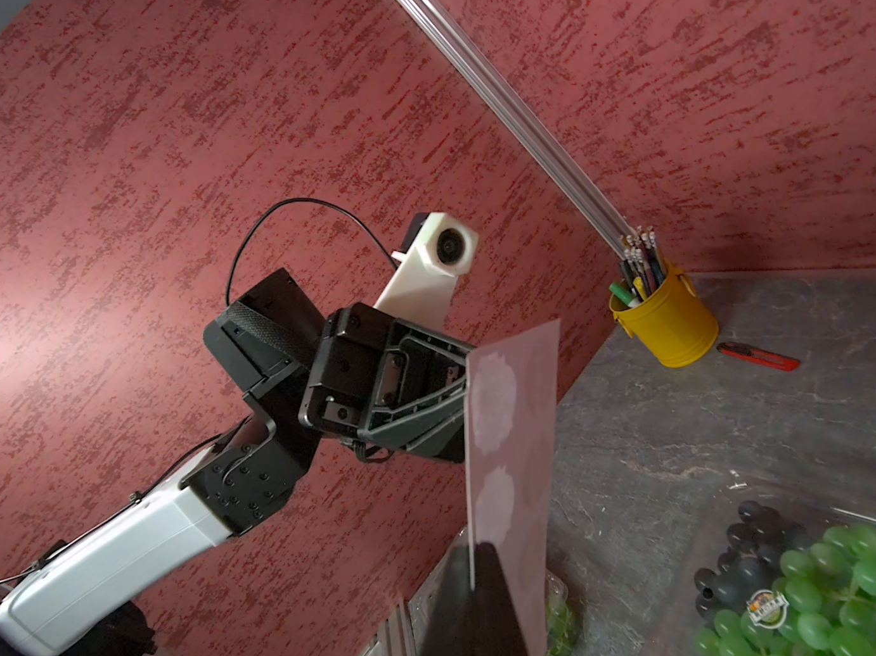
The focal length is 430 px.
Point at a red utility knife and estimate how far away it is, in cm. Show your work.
Position in the image: (745, 351)
Edges: (718, 344), (796, 367)
Size in pixels = √((796 - 718)² + (367 - 344)²) = 81 px
True size ≈ 9.4 cm
Depth = focal length · true size / size in pixels = 430 · 9.4 / 81 = 49.9 cm
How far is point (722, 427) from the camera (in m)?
0.49
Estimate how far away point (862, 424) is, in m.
0.38
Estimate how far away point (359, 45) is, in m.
0.67
